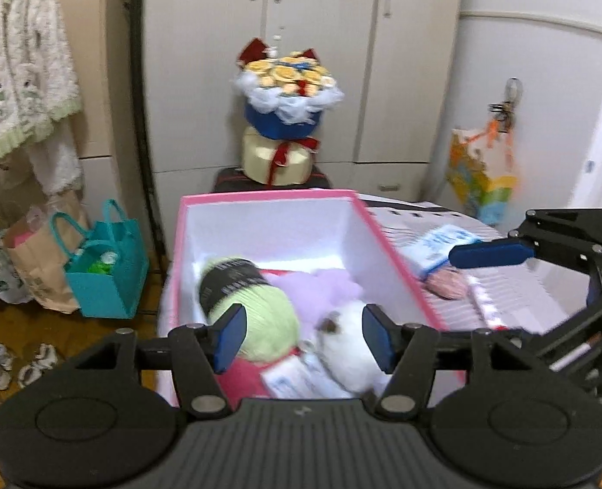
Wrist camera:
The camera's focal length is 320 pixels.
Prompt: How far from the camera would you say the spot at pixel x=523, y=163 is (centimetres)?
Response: 75.9 cm

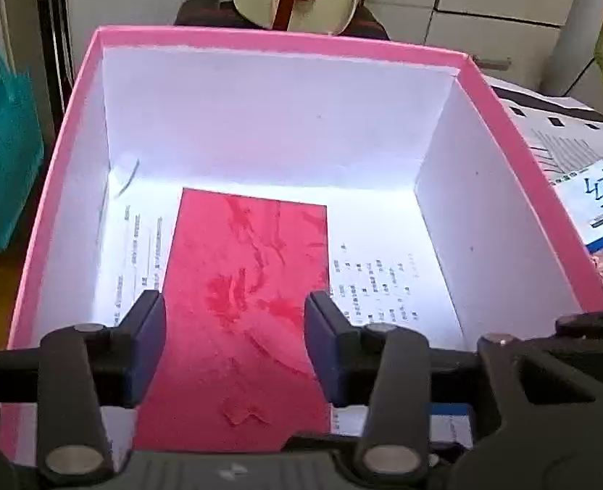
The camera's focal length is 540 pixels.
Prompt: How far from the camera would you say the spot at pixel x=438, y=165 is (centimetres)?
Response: 32.1 cm

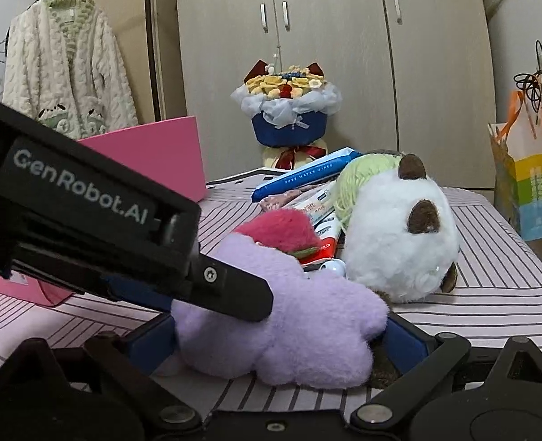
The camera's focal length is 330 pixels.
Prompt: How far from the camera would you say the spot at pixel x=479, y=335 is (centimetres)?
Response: 14.2 cm

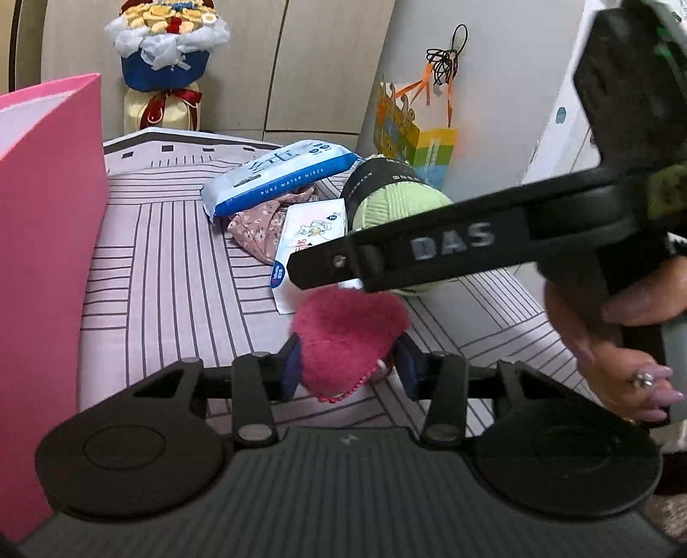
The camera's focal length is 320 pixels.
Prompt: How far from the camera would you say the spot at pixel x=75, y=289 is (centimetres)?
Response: 12.9 cm

